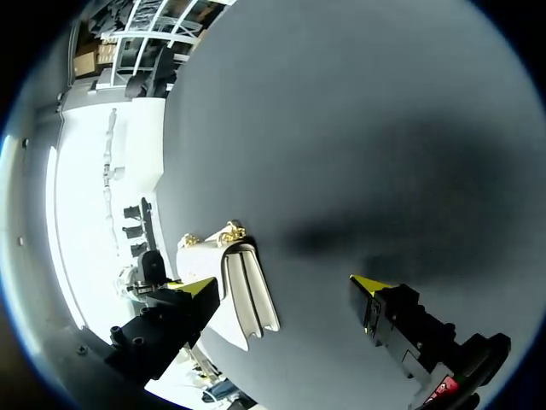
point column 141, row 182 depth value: 50.7 centimetres
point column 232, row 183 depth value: 22.3 centimetres
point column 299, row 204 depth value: 15.9 centimetres
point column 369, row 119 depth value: 10.6 centimetres
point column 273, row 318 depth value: 20.3 centimetres
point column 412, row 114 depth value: 8.4 centimetres
